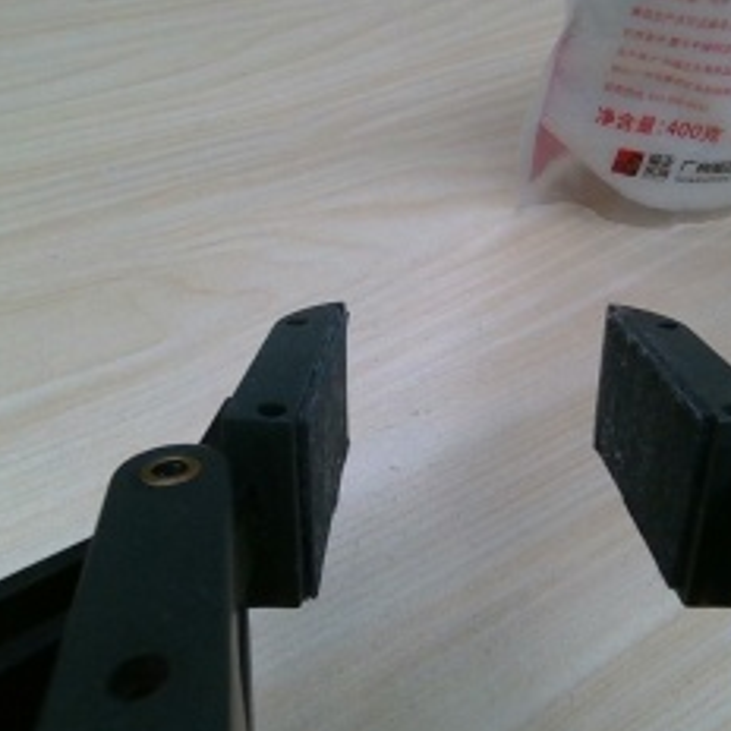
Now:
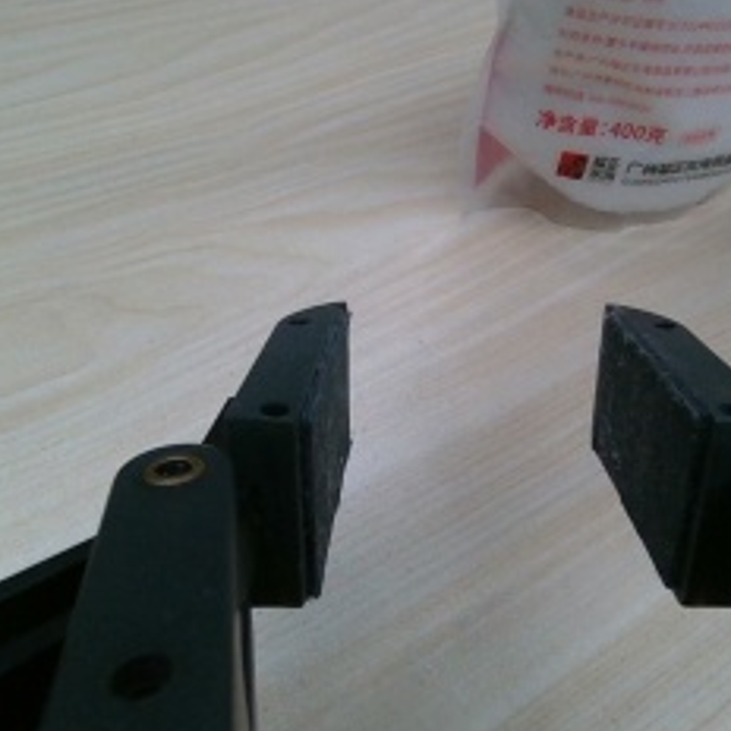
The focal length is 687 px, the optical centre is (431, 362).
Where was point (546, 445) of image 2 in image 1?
hidden
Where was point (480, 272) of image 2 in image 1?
[535, 264]
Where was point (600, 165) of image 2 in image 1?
[654, 162]
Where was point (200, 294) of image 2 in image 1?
[267, 278]
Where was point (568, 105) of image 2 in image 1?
[628, 103]
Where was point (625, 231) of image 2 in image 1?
[675, 228]
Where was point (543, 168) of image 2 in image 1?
[598, 165]
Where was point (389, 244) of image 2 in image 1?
[446, 235]
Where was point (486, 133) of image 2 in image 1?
[545, 130]
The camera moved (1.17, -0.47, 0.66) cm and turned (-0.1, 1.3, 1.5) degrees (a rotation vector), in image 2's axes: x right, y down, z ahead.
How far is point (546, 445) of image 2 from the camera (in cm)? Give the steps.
Same point in image 1: hidden, so can't triangulate
Estimated depth ≈ 17.2 cm
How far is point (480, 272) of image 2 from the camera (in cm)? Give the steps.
Same point in image 1: (535, 264)
Lens distortion: small
Without the rotation = (535, 264) rotated by (0.1, -1.3, -1.5) degrees = (517, 261)
Shift in x = 517 - 480 = 37 px
Pixels from centre = 517 - 431 = 86 px
Depth = (focal length · move right - pixels from centre · move ahead) / shift = (687 · 1.17 - 86 · 0.66) / 37 = (803.79 - 56.76) / 37 = 747.03 / 37 = 20.2 cm
